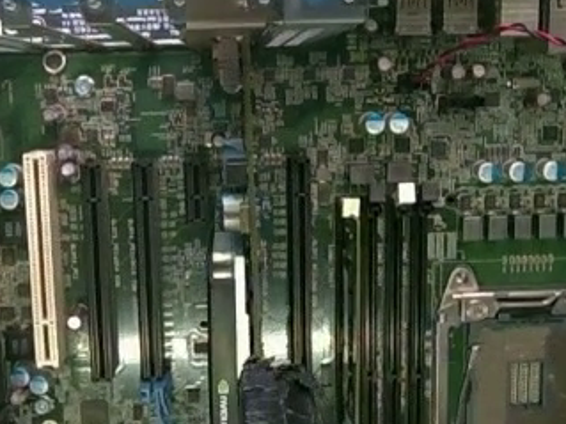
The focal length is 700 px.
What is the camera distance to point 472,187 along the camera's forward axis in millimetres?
290

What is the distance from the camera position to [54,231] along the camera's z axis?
0.892 ft

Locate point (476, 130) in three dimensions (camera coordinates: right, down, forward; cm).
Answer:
(7.8, -3.3, 28.7)

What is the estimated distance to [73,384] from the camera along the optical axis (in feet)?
0.96

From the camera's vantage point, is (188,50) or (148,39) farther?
(188,50)

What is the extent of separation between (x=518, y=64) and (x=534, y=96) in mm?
15

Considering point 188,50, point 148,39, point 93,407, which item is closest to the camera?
point 148,39

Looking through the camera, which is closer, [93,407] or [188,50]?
[188,50]

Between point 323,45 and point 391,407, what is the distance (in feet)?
0.50

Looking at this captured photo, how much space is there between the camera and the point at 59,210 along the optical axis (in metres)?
0.28

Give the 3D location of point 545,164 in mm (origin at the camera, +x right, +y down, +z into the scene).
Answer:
(105, -20, 285)

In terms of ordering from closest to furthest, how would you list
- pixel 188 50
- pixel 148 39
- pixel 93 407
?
1. pixel 148 39
2. pixel 188 50
3. pixel 93 407

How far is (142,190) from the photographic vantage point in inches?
10.95

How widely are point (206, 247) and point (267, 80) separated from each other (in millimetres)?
72

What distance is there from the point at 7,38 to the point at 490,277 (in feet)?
0.69

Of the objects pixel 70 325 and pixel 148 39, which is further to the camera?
pixel 70 325

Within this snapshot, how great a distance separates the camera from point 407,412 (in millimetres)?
304

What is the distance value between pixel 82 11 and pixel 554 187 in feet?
0.68

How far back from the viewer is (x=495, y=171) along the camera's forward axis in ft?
0.93

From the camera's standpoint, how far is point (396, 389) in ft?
0.99

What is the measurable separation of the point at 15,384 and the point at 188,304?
0.08m

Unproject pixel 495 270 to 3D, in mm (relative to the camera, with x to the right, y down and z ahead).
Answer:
(88, 24, 297)

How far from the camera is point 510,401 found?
1.006 ft
